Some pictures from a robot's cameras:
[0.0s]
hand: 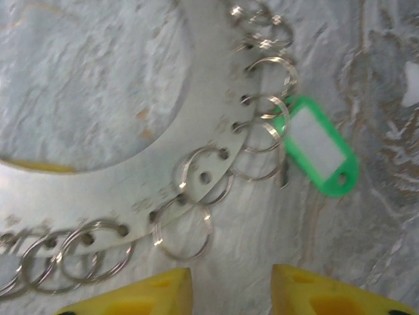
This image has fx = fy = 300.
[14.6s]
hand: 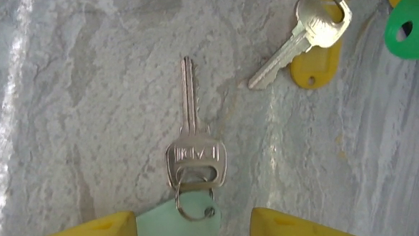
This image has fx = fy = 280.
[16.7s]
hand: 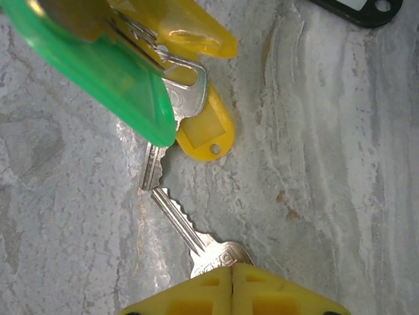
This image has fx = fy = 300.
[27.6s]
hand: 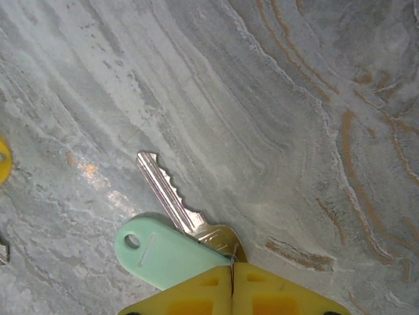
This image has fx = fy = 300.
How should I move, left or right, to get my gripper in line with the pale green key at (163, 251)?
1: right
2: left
2
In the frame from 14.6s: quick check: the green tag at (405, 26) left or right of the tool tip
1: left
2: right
2
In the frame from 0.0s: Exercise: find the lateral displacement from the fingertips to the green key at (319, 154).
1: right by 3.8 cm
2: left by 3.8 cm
1
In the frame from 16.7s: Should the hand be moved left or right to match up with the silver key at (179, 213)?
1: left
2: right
1
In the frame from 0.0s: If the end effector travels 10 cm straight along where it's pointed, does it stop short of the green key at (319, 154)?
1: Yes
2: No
2
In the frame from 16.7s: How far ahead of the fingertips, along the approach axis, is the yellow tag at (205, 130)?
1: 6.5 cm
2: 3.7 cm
2
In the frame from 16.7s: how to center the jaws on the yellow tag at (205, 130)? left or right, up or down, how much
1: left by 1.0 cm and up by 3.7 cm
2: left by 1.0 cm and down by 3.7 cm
1
